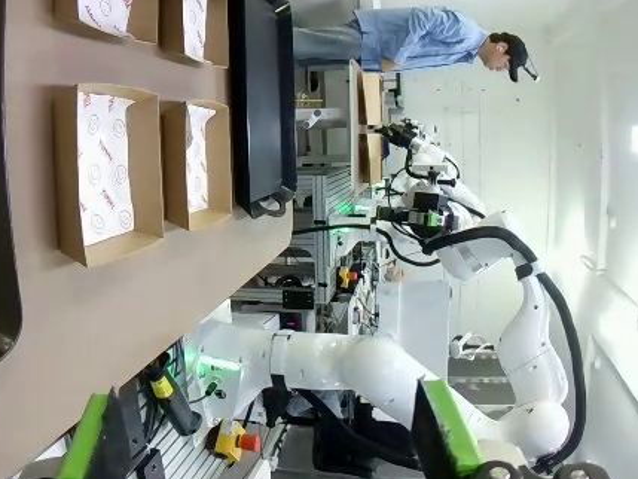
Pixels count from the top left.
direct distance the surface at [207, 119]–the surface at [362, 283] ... 2302 mm.
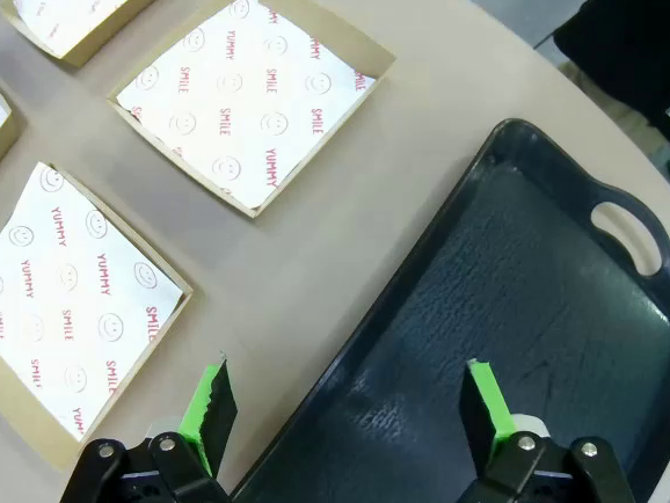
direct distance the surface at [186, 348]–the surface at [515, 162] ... 256 mm.
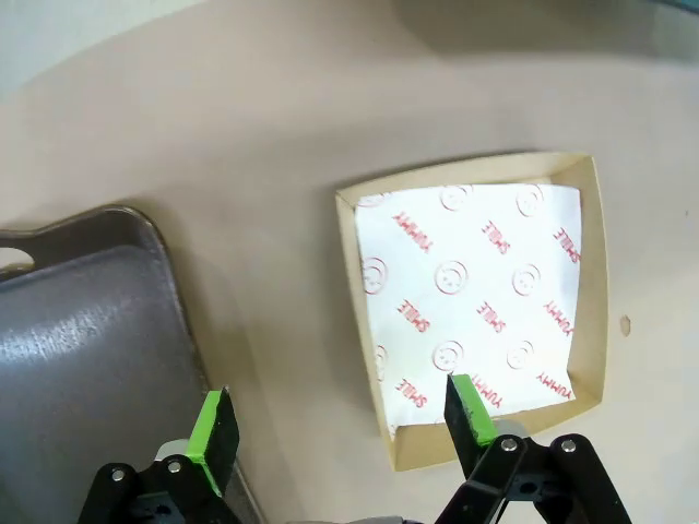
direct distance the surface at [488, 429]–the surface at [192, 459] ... 84 mm.
